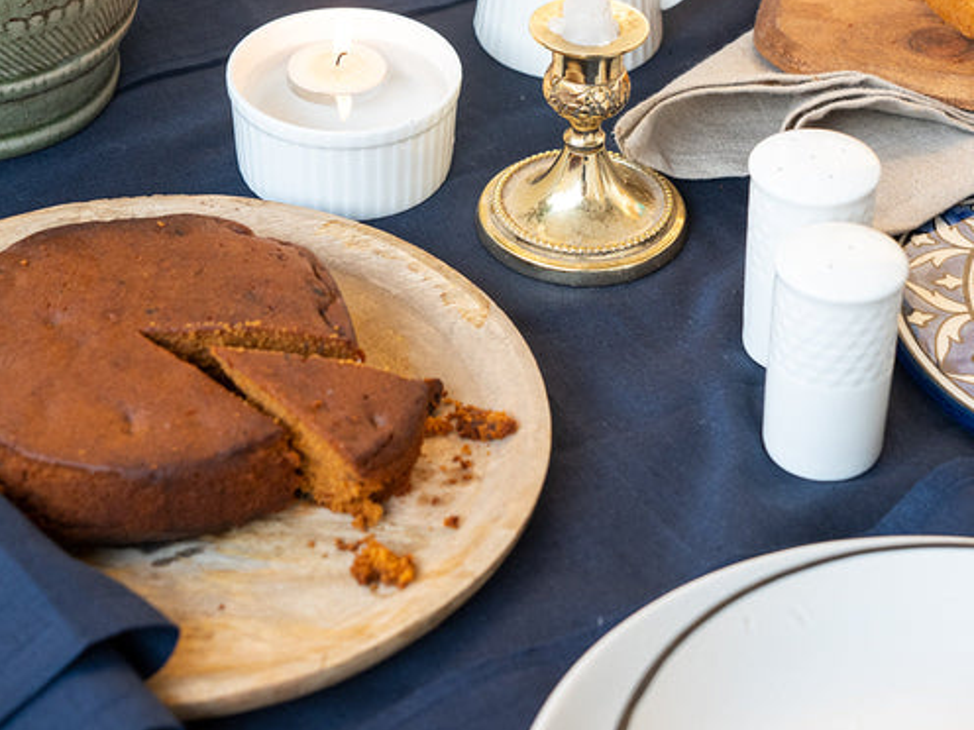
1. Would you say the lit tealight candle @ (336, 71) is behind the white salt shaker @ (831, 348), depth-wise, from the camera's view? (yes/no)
yes
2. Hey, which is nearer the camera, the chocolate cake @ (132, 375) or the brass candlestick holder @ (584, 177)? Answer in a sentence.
Comparing the chocolate cake @ (132, 375) with the brass candlestick holder @ (584, 177), the nearer to the camera is the chocolate cake.
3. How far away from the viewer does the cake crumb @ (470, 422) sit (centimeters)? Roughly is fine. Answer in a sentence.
Seen from the camera, the cake crumb @ (470, 422) lies at a depth of 75 cm.
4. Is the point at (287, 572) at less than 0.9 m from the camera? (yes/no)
yes
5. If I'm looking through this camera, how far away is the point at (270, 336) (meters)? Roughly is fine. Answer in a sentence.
The point at (270, 336) is at a depth of 0.75 m.
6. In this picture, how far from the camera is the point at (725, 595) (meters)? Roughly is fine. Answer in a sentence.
The range from the camera to the point at (725, 595) is 0.66 m.
